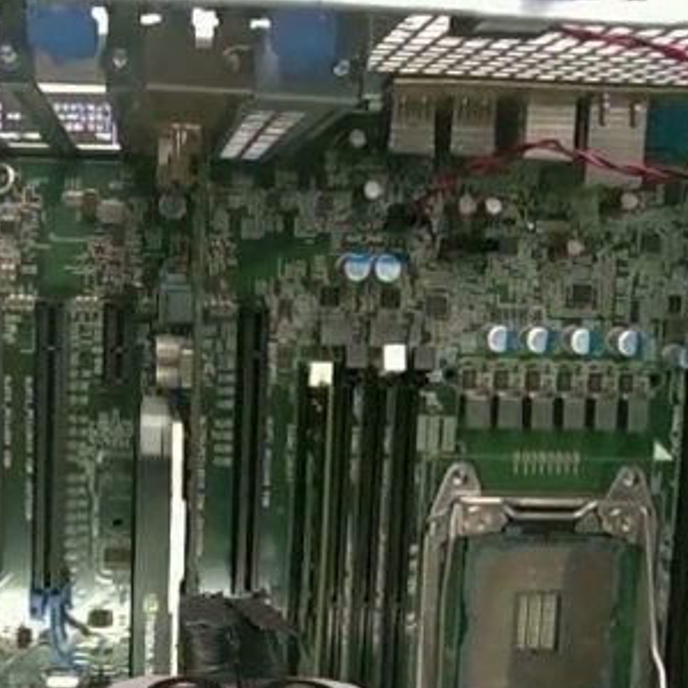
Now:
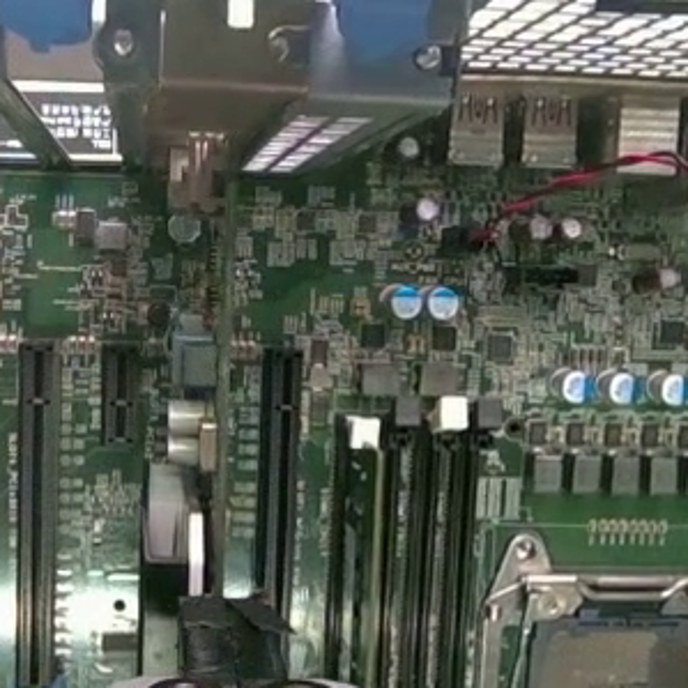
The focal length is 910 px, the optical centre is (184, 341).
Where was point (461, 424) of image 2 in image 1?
[400, 367]
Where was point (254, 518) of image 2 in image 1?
[231, 449]
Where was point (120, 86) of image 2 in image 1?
[118, 89]
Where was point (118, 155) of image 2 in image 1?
[117, 145]
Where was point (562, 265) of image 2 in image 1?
[488, 237]
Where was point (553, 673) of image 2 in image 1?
[483, 581]
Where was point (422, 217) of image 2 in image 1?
[368, 196]
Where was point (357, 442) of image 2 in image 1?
[315, 382]
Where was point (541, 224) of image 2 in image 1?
[468, 202]
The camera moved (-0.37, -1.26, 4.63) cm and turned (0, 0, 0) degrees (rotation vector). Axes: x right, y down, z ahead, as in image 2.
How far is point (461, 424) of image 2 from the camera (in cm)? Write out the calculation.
Same point in image 1: (400, 367)
Lens distortion: small
Without the rotation = (400, 367) rotated by (0, 0, 0) degrees = (400, 367)
Parallax in x = 400 − 461 = -61 px
Pixels from centre = 400 − 184 = 216 px
Depth = (focal length × move right − pixels from centre × move ahead) ÷ parallax = (910 × (-0.37) − 216 × 4.63) ÷ (-61) = (-336.7 − 1000.08) ÷ (-61) = -1336.78 ÷ (-61) = 21.9 cm
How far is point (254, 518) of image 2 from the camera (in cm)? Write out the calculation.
Same point in image 1: (231, 449)
Lens distortion: small
Without the rotation = (231, 449) rotated by (0, 0, 0) degrees = (231, 449)
Parallax in y = 449 − 518 = -69 px
Pixels from centre = 449 − 341 = 108 px
Depth = (focal length × move down − pixels from centre × move ahead) ÷ parallax = (910 × (-1.26) − 108 × 4.63) ÷ (-69) = (-1146.6 − 500.04) ÷ (-69) = -1646.64 ÷ (-69) = 23.9 cm
